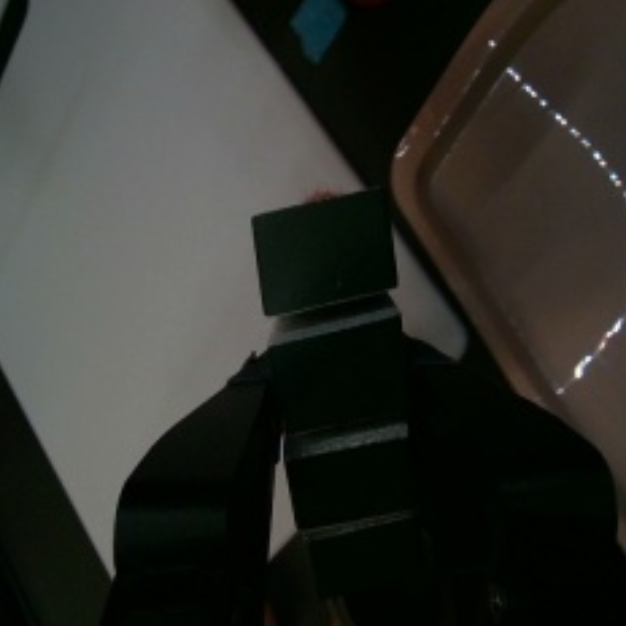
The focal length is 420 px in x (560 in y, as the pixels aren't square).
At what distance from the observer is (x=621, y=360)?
0.621 feet

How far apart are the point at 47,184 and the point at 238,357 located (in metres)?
0.21

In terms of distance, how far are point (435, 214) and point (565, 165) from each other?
0.06 metres

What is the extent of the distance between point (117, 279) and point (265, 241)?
25.6cm

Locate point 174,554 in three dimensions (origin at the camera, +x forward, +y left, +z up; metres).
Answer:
(0.070, 0.023, -0.030)

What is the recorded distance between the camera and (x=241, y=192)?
0.27 metres

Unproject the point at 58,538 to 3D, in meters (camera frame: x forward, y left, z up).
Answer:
(0.358, 0.217, -0.143)

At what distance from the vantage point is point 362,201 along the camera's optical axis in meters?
0.10

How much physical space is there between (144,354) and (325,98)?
188mm

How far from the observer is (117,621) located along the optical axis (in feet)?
0.22

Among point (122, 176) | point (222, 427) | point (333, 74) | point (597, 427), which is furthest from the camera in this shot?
point (122, 176)

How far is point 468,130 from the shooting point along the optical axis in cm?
21.1

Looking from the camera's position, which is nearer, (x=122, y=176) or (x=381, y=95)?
(x=381, y=95)

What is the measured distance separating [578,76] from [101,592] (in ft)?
1.35

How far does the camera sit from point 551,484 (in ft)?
0.23

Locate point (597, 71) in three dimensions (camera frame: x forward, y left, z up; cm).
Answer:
(18.8, -13.0, 8.3)

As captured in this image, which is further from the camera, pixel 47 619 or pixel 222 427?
pixel 47 619

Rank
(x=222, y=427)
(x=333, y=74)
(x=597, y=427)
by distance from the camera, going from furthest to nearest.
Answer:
(x=333, y=74) > (x=597, y=427) > (x=222, y=427)

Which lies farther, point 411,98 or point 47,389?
point 47,389

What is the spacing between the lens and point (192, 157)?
285 millimetres

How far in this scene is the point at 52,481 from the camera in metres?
0.36

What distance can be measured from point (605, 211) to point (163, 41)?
0.28 metres

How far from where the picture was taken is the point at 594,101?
0.19m
